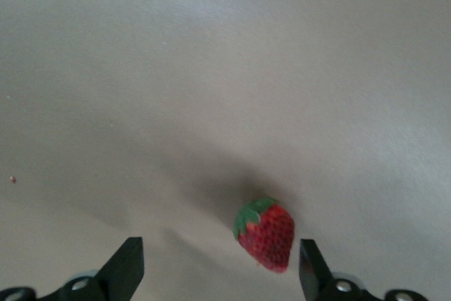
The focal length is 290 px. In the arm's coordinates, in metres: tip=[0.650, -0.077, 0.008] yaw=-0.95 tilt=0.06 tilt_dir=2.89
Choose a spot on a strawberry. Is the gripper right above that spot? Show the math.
Strawberry: at (264, 230)
Where the gripper would land: (226, 235)
Gap right in the picture ≈ 0.022 m
Gap up in the picture ≈ 0.016 m
Picture right, in the arm's axes = (cos(yaw), sin(yaw)) = (cos(-0.95), sin(-0.95)) = (0.582, -0.813)
Picture up, in the arm's axes = (-sin(yaw), cos(yaw)) = (0.813, 0.582)
Move = gap right × picture right + gap up × picture up = 0.022 × (0.582, -0.813) + 0.016 × (0.813, 0.582) = (0.026, -0.009) m
Target = tip + move = (0.650, -0.077) + (0.026, -0.009) = (0.676, -0.086) m
Length of the move = √(0.026² + (-0.009)²) = 0.028 m
Lined up (within 0.02 m)? 0.028 ≥ 0.02, so no
